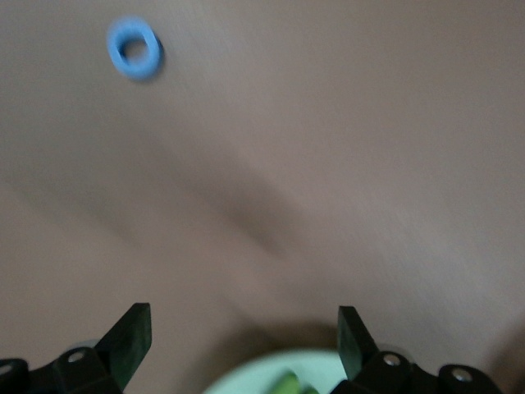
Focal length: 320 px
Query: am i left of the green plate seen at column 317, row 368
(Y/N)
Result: Y
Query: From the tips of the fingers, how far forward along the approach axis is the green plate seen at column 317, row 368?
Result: approximately 2.0 inches
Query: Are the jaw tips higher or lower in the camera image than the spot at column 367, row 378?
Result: higher
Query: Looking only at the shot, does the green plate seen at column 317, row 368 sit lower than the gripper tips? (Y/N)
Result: Y
